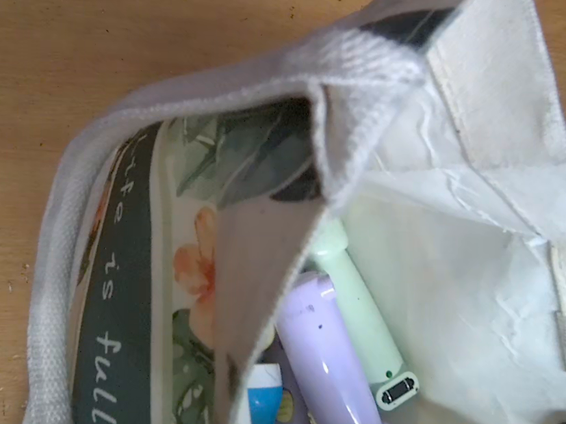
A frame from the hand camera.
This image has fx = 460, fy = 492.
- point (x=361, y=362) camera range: 25.3 centimeters.
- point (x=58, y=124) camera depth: 33.4 centimeters.
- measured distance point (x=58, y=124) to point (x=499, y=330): 31.2 centimeters.
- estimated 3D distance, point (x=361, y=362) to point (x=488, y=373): 5.8 centimeters.
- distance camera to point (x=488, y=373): 24.5 centimeters.
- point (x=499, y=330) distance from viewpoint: 23.5 centimeters.
